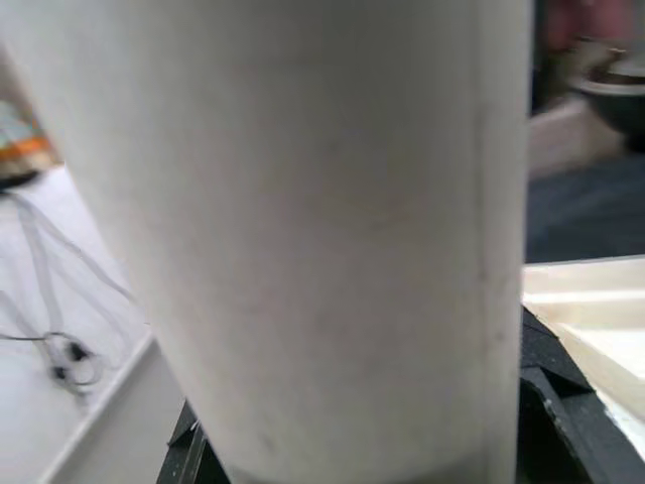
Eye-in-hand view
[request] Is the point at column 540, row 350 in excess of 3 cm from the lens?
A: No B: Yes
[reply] B: Yes
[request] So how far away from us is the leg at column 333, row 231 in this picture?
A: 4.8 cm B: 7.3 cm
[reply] A: 4.8 cm
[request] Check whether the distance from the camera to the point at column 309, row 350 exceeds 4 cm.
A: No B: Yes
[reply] B: Yes
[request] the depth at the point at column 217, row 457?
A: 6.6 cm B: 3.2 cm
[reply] A: 6.6 cm
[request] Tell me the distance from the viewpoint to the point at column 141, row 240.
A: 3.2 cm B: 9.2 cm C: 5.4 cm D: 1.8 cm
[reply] C: 5.4 cm
